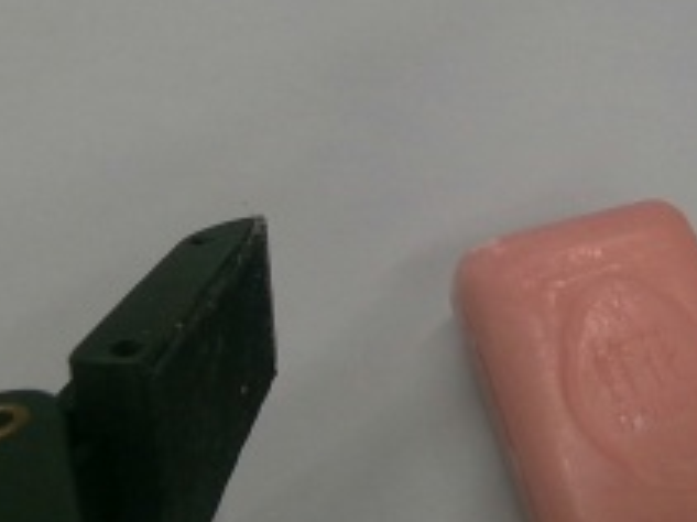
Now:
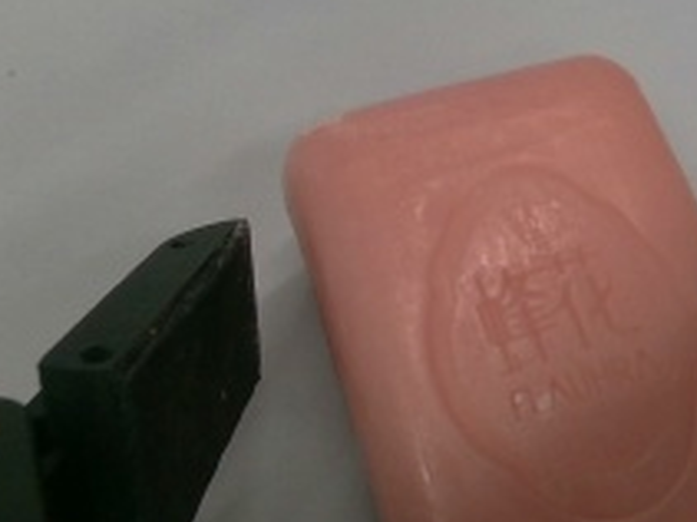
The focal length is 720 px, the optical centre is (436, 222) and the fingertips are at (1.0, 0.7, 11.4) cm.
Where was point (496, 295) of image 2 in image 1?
[604, 355]
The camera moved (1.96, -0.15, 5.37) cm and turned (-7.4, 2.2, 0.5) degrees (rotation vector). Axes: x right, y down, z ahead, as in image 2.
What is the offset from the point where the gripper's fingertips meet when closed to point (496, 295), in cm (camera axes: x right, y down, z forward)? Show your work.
Same point in image 1: (604, 355)
Lens distortion: small
Corrected for the turn = (604, 355) rotated by (7.4, -2.2, -0.5) degrees = (573, 259)
Parallax in x = 573 − 496 = 77 px
Pixels from centre = 573 − 436 = 137 px
Depth = (focal length × move right − pixels from centre × move ahead) ÷ parallax = (720 × 1.96 − 137 × 5.37) ÷ 77 = (1411.2 − 735.69) ÷ 77 = 675.51 ÷ 77 = 8.8 cm
Right of the camera = (x − centre x) × depth ÷ focal length = (496 − 436) × 8.8 ÷ 720 = 0.7 cm
Down from the camera = (y − centre y) × depth ÷ focal length = (295 − 222) × 8.8 ÷ 720 = 0.9 cm
From the fingertips = (right, down, depth) − fingertips = (0.7, 0.9, 8.8) − (1.0, 0.7, 11.4) = (-0.3, 0.2, -2.6) cm
Between the fingers? maybe
